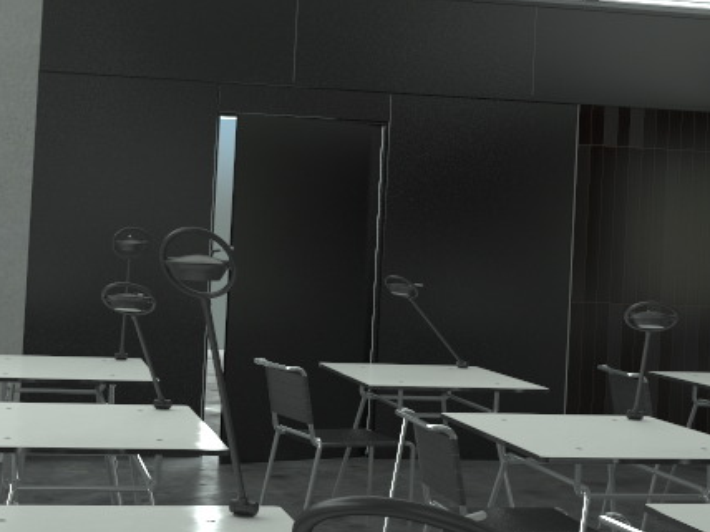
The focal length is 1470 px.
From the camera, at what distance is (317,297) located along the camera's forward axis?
7.82m

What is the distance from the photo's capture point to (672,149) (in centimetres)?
831

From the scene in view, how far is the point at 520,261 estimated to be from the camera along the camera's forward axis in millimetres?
8130

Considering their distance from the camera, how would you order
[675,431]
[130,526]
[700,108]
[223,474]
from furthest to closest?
[700,108]
[223,474]
[675,431]
[130,526]

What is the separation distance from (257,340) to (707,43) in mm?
3077

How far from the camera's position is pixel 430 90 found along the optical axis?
314 inches

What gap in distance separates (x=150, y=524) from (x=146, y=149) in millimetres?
5111

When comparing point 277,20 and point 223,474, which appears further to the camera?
point 277,20

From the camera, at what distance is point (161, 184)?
766 cm

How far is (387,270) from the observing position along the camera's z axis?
796cm

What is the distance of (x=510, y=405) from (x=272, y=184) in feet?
5.97

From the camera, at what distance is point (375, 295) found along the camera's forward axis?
7.99m

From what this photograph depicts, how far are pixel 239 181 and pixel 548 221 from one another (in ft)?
5.86

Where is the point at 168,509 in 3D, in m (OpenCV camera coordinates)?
(-0.36, 0.47, 2.84)

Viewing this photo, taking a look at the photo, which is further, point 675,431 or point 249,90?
point 249,90

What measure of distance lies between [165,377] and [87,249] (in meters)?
0.78

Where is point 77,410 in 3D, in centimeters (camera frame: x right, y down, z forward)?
(-81, 42, 429)

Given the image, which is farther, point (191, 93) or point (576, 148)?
point (576, 148)

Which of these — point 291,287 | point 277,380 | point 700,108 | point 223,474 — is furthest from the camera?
point 700,108

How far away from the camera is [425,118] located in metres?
7.99

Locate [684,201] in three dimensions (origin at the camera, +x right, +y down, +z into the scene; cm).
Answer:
(185, -37, 833)

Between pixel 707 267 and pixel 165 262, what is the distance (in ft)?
20.6

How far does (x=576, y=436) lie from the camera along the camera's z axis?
4.21 metres
